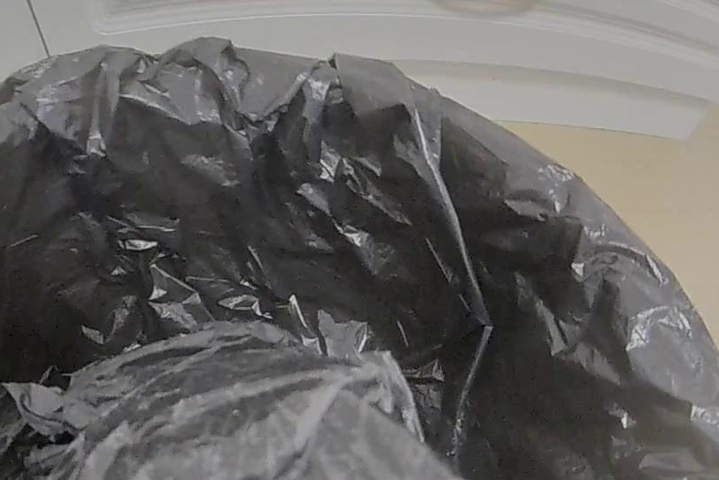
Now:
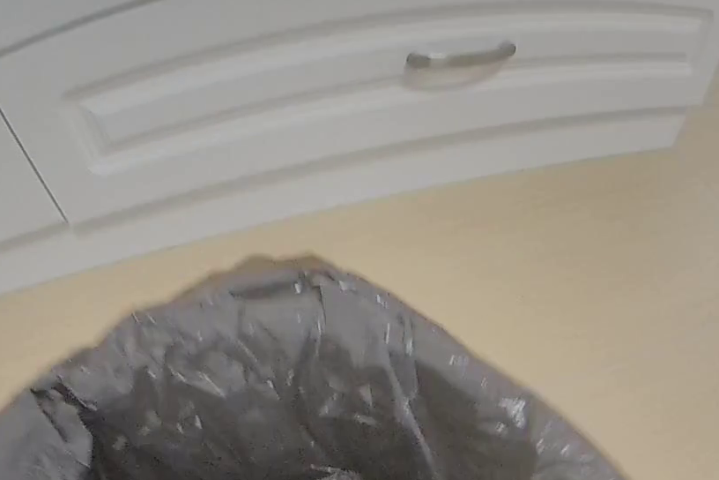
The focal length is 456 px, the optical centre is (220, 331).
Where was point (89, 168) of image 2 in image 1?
[93, 27]
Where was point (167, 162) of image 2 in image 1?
[176, 34]
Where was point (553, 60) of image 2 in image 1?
[586, 13]
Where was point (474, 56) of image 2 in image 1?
out of view
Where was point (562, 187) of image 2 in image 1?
[573, 148]
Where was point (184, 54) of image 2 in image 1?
out of view
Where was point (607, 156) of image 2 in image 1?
[621, 132]
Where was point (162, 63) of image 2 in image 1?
out of view
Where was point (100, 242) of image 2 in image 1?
hidden
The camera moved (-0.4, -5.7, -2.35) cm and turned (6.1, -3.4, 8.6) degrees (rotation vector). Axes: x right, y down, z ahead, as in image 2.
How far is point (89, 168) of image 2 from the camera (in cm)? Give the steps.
Same point in image 1: (93, 27)
Lens distortion: too large to triangulate
Depth by eye ≈ 40.1 cm
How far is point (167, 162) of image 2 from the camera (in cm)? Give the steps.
Same point in image 1: (176, 34)
Lens distortion: too large to triangulate
Depth by eye ≈ 40.9 cm
